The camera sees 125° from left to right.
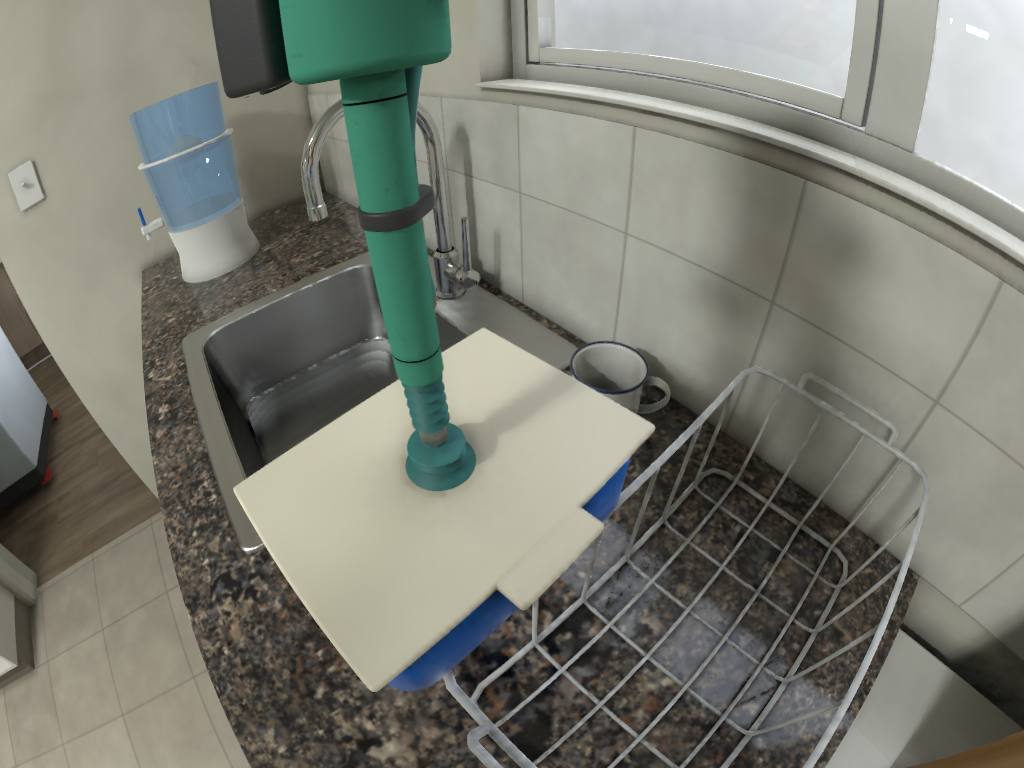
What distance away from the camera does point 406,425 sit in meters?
0.227

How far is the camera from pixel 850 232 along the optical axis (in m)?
0.307

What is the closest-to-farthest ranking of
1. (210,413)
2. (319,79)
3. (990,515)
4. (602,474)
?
(319,79), (602,474), (990,515), (210,413)

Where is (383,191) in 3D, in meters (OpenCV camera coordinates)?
(-0.035, -0.053, 0.118)

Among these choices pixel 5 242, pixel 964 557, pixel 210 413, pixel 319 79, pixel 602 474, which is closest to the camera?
pixel 319 79

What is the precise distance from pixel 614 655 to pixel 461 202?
2.287ft

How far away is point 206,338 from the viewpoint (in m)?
0.726

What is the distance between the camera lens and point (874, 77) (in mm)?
270

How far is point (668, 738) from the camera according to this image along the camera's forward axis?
0.289 m

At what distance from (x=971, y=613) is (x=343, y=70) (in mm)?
679

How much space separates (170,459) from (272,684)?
1.188 ft

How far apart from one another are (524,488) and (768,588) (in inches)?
13.49

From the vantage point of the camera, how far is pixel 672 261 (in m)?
0.481

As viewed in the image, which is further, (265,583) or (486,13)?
(486,13)

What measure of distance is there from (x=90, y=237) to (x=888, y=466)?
166.8cm

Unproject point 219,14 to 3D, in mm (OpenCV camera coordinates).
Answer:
(-79, -100, 80)

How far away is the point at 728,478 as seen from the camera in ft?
1.573

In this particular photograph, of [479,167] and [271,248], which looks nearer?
[479,167]

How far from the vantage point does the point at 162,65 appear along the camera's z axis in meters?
0.760

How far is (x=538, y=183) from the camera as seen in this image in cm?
58.7

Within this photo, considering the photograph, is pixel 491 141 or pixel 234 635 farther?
pixel 491 141

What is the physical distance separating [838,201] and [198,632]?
71.5 centimetres

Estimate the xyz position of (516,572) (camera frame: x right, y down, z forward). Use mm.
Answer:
(2, 72, 169)
